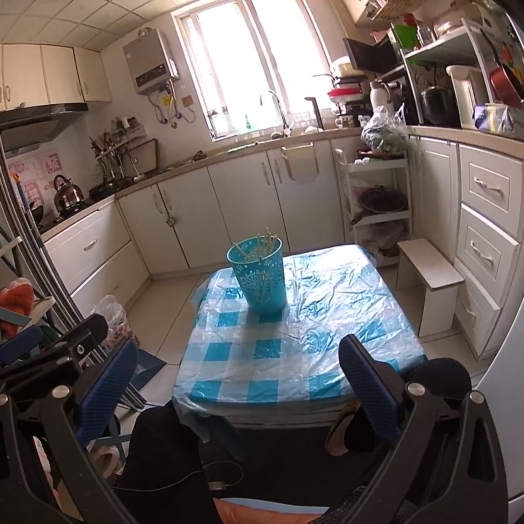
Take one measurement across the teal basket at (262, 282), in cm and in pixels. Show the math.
True span ≈ 19.3 cm
Edge pixels: (253, 237), (259, 313)
Span in pixels = √((259 - 253)² + (313 - 237)²) = 76 px
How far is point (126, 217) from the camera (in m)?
1.67
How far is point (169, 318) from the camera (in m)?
1.47
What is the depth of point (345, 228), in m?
1.44
